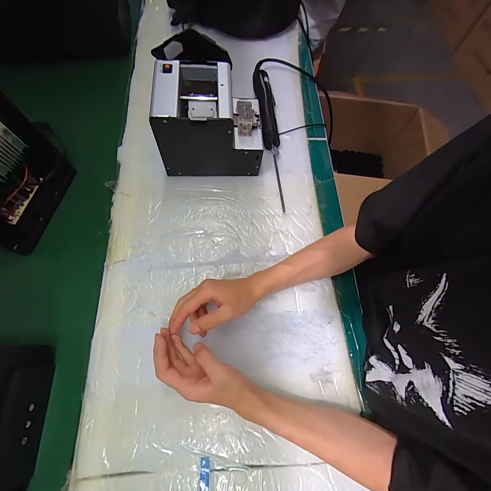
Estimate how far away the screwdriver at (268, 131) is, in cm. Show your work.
Edge pixels: (259, 68), (284, 212)
True size across the line of sight ≈ 30.6 cm
Apparent size = √((284 - 259)² + (212 - 68)²) = 146 px
Focal length ≈ 250 px
Depth = focal length × true size / apparent size = 250 × 30.6 / 146 = 52.4 cm
